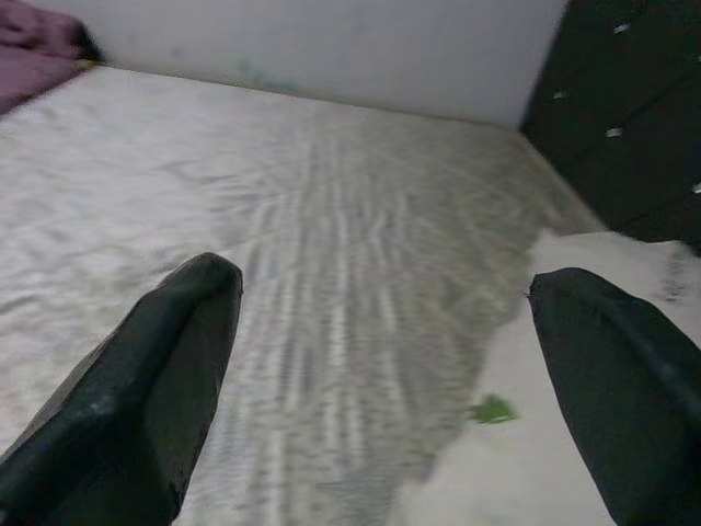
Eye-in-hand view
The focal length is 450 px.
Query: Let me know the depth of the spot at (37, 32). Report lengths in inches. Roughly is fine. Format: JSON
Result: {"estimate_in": 43}
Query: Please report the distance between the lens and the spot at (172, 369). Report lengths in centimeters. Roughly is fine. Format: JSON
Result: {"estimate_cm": 7}
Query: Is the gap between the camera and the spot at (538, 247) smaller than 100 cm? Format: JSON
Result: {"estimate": true}
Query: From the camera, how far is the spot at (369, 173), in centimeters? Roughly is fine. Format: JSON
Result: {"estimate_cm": 95}
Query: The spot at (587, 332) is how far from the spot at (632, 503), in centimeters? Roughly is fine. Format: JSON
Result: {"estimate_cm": 3}
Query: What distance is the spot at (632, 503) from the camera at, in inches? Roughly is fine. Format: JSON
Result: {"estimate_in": 3}
